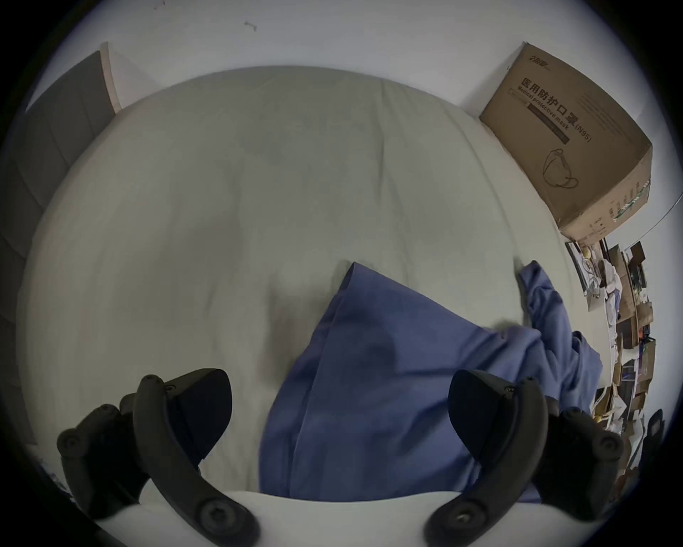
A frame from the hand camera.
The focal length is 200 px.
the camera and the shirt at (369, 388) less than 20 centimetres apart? Yep
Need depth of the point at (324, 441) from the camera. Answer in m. Approx. 0.097 metres
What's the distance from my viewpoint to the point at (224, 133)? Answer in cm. Approx. 19.5 centimetres
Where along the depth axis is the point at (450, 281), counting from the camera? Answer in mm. Approx. 165 millimetres
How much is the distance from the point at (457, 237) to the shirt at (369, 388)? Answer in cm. Approx. 17.2 centimetres
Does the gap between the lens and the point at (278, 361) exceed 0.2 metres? Nope
